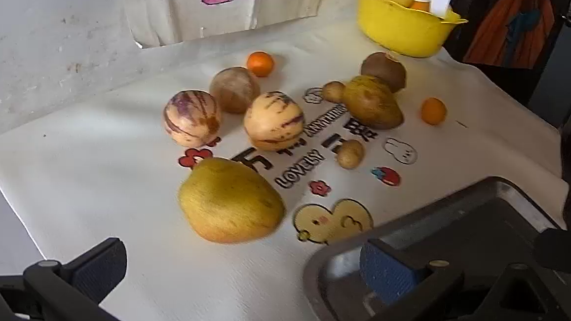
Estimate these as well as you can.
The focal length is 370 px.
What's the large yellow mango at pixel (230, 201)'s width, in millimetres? 65 millimetres.
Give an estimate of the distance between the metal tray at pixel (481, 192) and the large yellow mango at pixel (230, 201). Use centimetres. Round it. 27 centimetres.
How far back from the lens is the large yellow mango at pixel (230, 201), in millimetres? 222 millimetres.
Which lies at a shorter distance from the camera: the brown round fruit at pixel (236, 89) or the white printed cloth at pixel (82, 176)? The white printed cloth.
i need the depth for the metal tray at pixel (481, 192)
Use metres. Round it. 0.32 metres.
